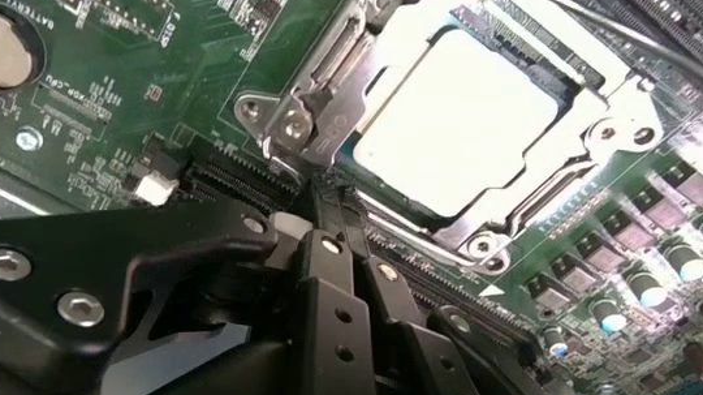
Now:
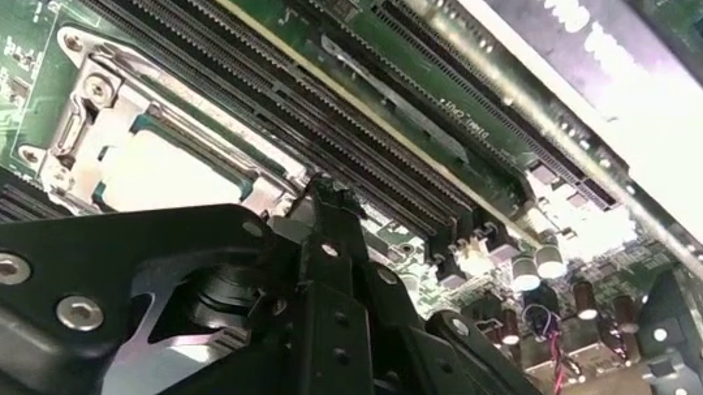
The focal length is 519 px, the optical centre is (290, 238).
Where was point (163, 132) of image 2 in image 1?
[475, 34]
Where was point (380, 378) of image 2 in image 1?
on the gripper
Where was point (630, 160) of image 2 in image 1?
out of view
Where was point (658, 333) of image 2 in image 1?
out of view
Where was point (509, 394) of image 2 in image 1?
on the gripper
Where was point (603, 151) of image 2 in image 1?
out of view
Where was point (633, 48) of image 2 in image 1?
out of view
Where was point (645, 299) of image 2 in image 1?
out of view
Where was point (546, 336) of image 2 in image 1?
out of view
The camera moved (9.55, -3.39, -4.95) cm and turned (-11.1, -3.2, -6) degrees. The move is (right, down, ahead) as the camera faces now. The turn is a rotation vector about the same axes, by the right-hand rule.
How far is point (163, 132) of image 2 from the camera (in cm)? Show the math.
Match in image 1: (475, 34)
Lens distortion: small
Corrected for the turn = (475, 34) rotated by (11.1, 3.2, 6) degrees = (558, -74)
Parallax in x = 558 − 163 = 395 px
Pixels from centre = 558 − 290 = 268 px
Depth = (focal length × move right − pixels from centre × move ahead) / parallax = (519 × 9.55 − 268 × (-4.95)) / 395 = (4956.45 − (-1326.6)) / 395 = 6283.05 / 395 = 15.9 cm
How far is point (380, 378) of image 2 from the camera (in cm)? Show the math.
Match in image 1: it moves with the camera, so can't triangulate
Depth by eye ≈ 9.5 cm
